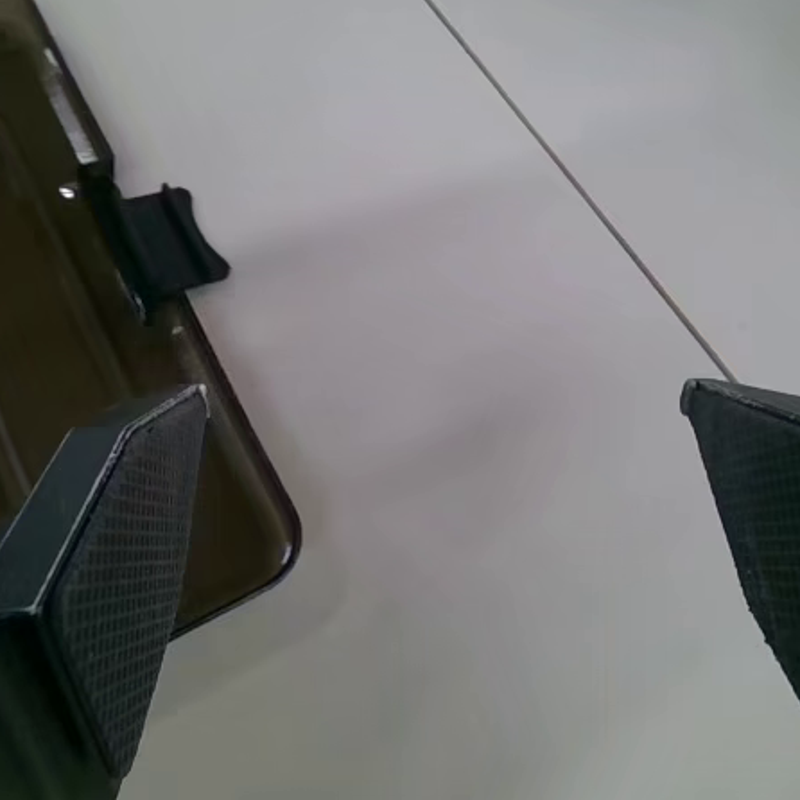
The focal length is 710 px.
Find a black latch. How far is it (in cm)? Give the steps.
Position in the image: (164, 257)
Edge pixels: (111, 251), (190, 209)
Span in the image = √((190 − 111)² + (251 − 209)²) = 89 px
Real span ≈ 2.6 cm
Depth = focal length × real span / span in the image = 710 × 2.6 / 89 = 20.7 cm
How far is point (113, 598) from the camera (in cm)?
6.8
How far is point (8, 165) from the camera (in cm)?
20.0
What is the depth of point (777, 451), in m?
0.079
